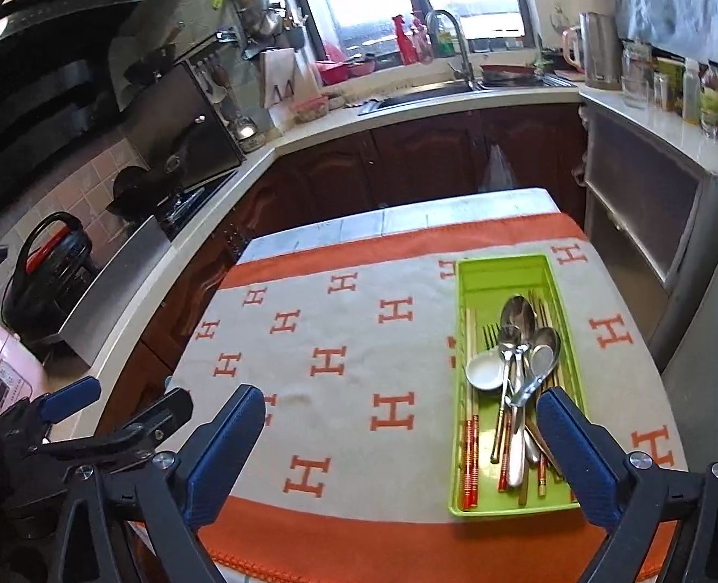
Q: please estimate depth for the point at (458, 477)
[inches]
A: about 9.1 inches
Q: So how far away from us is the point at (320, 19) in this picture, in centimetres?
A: about 123.3 centimetres
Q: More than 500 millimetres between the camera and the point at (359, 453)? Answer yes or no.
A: no
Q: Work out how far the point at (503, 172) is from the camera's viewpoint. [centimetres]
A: about 97.5 centimetres
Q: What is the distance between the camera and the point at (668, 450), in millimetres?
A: about 177 millimetres
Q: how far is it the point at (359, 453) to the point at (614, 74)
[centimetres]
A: about 128.2 centimetres
